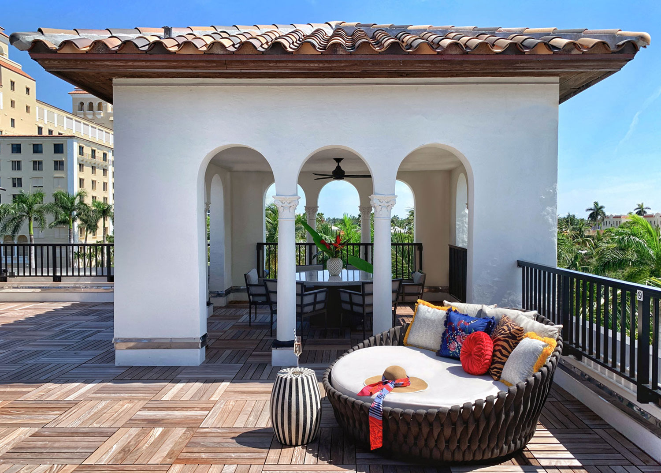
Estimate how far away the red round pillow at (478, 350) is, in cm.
333.8
